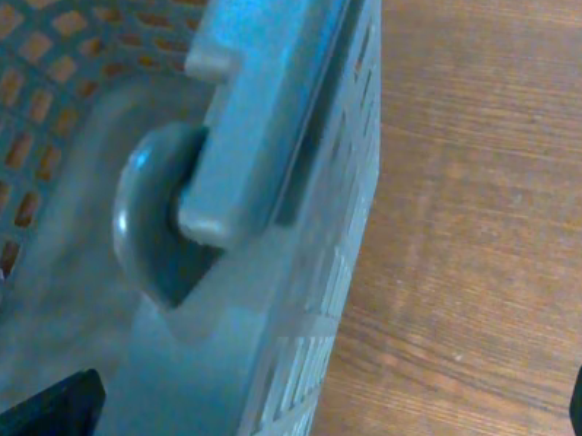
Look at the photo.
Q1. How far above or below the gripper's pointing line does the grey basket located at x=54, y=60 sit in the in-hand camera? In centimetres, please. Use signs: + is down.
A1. -3.2

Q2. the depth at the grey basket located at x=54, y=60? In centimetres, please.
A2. 33.1

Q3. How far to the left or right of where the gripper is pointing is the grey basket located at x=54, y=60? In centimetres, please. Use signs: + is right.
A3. -20.4

